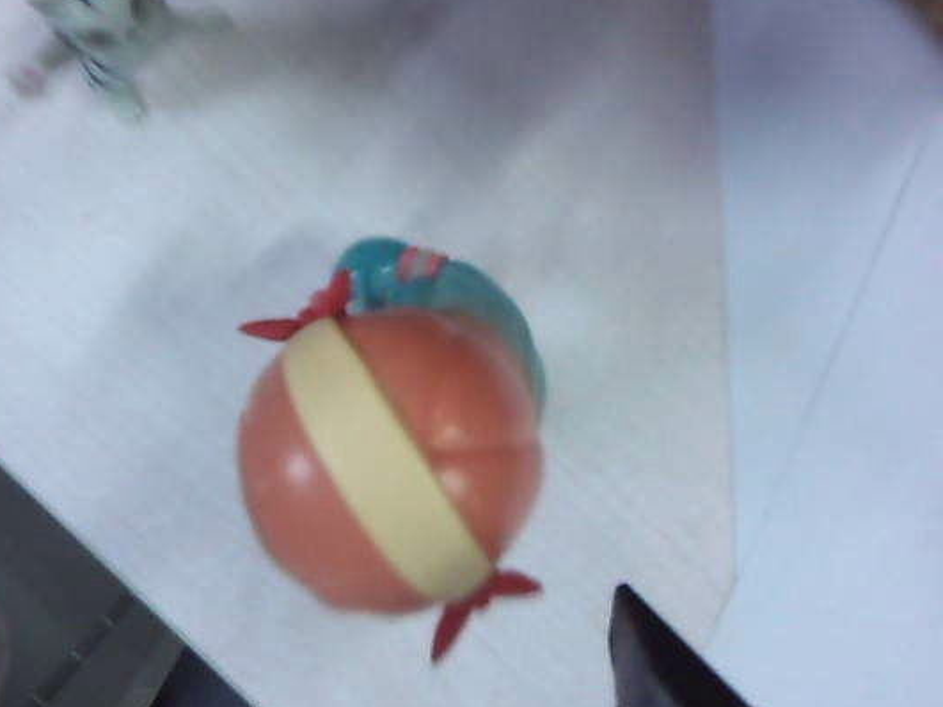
Input: Q: lateral offset of the doll at (393, 457) from the end effector's fingertips. A rough figure will do.
Output: right by 1 cm
Input: Find the distance between the doll at (393, 457) and the camera. A rough figure will do.
Output: around 10 cm
